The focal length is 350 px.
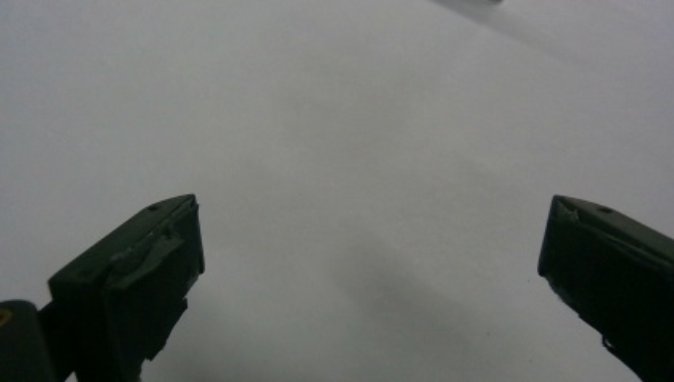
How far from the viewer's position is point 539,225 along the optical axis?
0.532 ft

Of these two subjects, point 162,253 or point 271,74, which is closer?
point 162,253

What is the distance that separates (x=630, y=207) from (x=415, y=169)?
0.10 meters

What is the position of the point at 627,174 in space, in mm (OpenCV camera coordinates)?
(147, -8, 173)

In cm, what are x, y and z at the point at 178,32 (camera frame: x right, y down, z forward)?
(-9.4, -9.4, 20.5)

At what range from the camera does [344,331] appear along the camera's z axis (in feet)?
0.47

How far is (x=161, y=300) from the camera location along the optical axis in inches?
2.76

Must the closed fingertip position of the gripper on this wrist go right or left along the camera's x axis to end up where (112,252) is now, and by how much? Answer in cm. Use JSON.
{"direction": "left", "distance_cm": 5.0}

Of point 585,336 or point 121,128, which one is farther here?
point 121,128

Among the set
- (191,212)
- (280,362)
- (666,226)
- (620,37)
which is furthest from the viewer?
(620,37)

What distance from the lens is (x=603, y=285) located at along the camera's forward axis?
0.07 meters

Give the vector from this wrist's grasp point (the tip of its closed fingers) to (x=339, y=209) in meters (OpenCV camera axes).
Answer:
(-0.007, 0.002, 0.051)

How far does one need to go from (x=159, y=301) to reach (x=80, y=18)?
22.6cm

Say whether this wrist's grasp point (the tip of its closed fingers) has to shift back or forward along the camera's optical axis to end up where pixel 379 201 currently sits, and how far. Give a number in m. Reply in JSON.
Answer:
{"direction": "forward", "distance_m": 0.053}

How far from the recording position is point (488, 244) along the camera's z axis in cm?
15.8

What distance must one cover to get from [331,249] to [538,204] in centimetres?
10.2

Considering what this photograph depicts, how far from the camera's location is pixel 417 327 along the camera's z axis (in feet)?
0.47

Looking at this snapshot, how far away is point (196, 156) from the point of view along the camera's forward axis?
0.566ft

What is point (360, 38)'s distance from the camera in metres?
0.20

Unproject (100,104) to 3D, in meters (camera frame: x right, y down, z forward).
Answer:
(-0.128, -0.047, 0.187)

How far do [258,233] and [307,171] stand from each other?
3.8cm

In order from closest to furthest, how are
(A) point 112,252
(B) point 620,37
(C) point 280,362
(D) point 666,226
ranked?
(A) point 112,252 → (C) point 280,362 → (D) point 666,226 → (B) point 620,37

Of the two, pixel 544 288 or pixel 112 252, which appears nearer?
pixel 112 252

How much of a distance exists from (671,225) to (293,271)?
180 mm

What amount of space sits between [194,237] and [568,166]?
0.584 ft

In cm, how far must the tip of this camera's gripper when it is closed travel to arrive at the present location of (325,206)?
5.3

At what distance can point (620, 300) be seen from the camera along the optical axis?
2.61 inches
